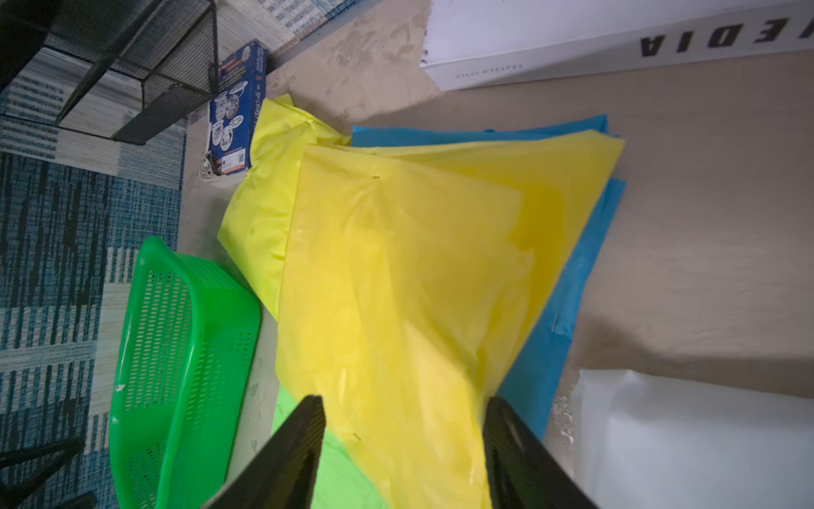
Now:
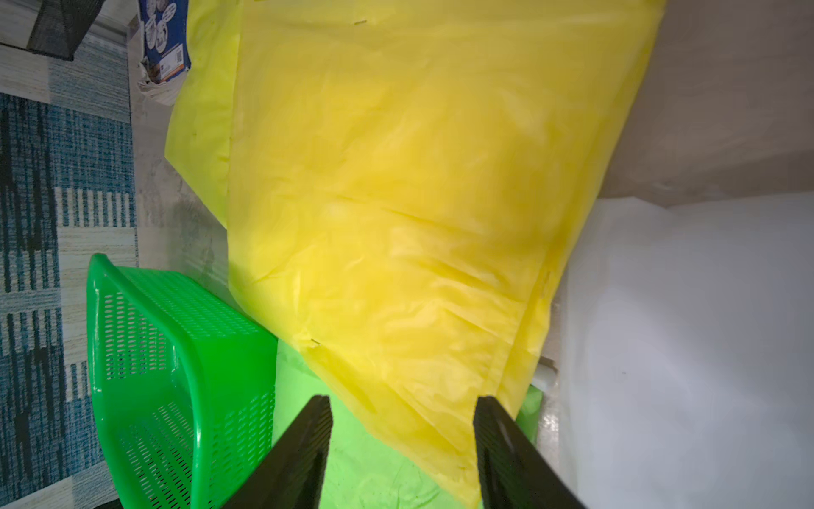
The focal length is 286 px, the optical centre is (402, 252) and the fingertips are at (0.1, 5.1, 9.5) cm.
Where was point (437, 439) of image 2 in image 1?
out of view
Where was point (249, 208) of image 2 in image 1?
[302, 308]
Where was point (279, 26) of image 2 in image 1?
[326, 168]
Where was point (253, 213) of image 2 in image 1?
[306, 312]
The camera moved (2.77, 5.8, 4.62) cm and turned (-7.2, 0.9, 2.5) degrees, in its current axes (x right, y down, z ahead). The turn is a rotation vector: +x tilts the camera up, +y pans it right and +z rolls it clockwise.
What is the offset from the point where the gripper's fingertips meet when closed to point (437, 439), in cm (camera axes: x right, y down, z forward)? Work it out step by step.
In image 1: out of view, so can't triangulate
Depth ~ 15.1 cm
Right of the camera ~ 1.8 cm
Down from the camera ~ 9.2 cm
From the fingertips = (right, down, depth) - fingertips = (1.8, 9.2, 15.1) - (0.1, 5.1, 9.5) = (1.7, 4.1, 5.6) cm
If I closed now, would that point be between the fingertips? no
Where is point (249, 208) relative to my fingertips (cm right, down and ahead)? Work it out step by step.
In image 1: (302, 308)
Lens distortion: small, but non-square pixels can throw off triangulation
Depth ~ 25.4 cm
Right of the camera ~ -13.6 cm
Down from the camera ~ -3.7 cm
From the fingertips = (right, down, depth) - fingertips = (-13.6, -3.7, 25.4) - (0.1, 5.1, 9.5) = (-13.7, -8.8, 15.9) cm
If I closed now, would that point be between the fingertips? no
